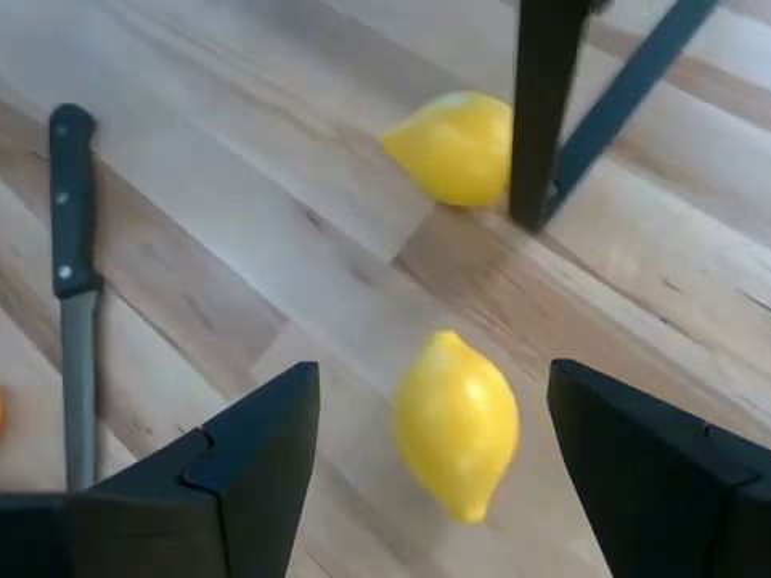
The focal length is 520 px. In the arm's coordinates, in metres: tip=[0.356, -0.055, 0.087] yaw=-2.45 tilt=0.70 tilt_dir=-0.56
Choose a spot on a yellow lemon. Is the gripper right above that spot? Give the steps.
Yellow lemon: at (456, 418)
Where the gripper would land: (480, 405)
Gap right in the image ≈ -0.007 m
Gap up in the image ≈ -0.004 m
Image right, in the arm's axes = (cos(yaw), sin(yaw)) = (cos(-2.45), sin(-2.45)) = (-0.770, -0.638)
Image up, in the arm's axes = (-sin(yaw), cos(yaw)) = (0.638, -0.770)
Move = gap right × image right + gap up × image up = -0.007 × (-0.770, -0.638) + (-0.004) × (0.638, -0.770) = (0.003, 0.008) m
New position = tip + move = (0.356, -0.055) + (0.003, 0.008) = (0.359, -0.047) m
Distance to move = √(0.003² + 0.008²) = 0.009 m
Lined up (within 0.02 m)? 0.009 < 0.02, so yes
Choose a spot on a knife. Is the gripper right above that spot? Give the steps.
Knife: at (71, 122)
Where the gripper would land: (480, 405)
Gap right in the image ≈ -0.203 m
Gap up in the image ≈ 0.146 m
Image right, in the arm's axes = (cos(yaw), sin(yaw)) = (cos(-2.45), sin(-2.45)) = (-0.770, -0.638)
Image up, in the arm's axes = (-sin(yaw), cos(yaw)) = (0.638, -0.770)
Move = gap right × image right + gap up × image up = -0.203 × (-0.770, -0.638) + 0.146 × (0.638, -0.770) = (0.249, 0.017) m
New position = tip + move = (0.356, -0.055) + (0.249, 0.017) = (0.605, -0.038) m
Distance to move = √(0.249² + 0.017²) = 0.250 m
Lined up (within 0.02 m)? 0.250 ≥ 0.02, so no
